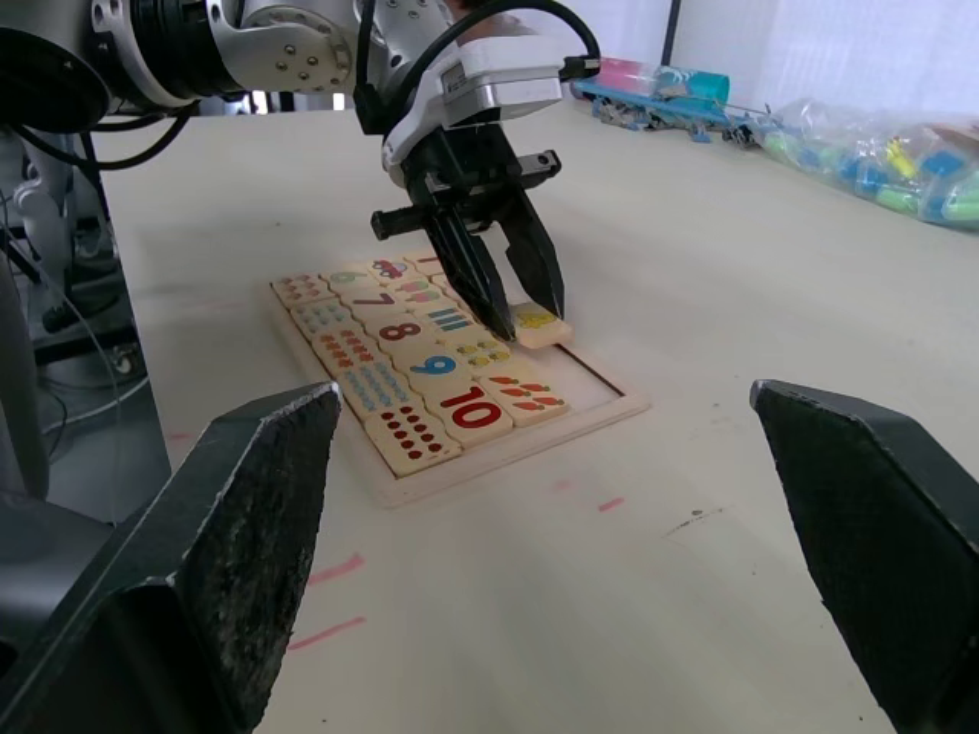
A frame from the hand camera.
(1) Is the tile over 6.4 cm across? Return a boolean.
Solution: False
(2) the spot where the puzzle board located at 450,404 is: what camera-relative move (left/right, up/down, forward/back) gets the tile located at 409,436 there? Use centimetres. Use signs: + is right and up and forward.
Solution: 1.5, 1.2, 1.8
